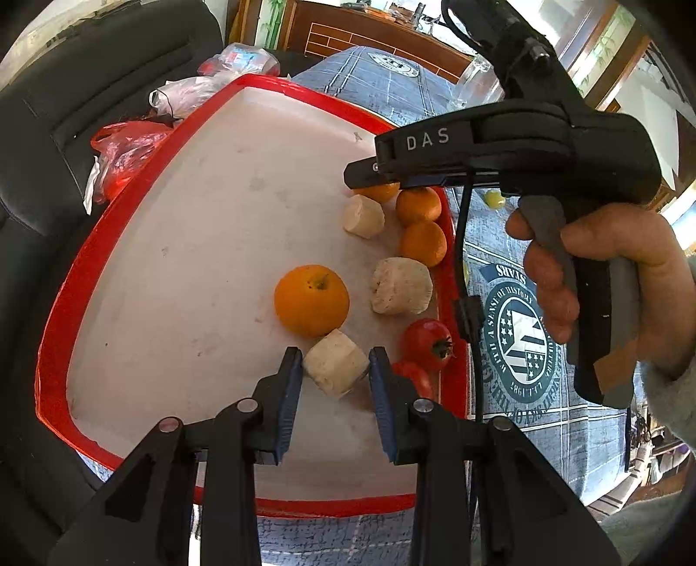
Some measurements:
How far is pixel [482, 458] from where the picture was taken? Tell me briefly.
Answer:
The range from the camera to pixel [482, 458] is 2.4 inches.
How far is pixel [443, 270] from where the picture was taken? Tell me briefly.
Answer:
The range from the camera to pixel [443, 270] is 6.9 inches.
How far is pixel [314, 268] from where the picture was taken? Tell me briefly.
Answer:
The range from the camera to pixel [314, 268] is 4.9 inches.
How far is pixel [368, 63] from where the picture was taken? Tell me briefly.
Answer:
The range from the camera to pixel [368, 63] is 15.7 inches.
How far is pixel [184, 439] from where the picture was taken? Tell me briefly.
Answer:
The range from the camera to pixel [184, 439] is 2.5 inches.
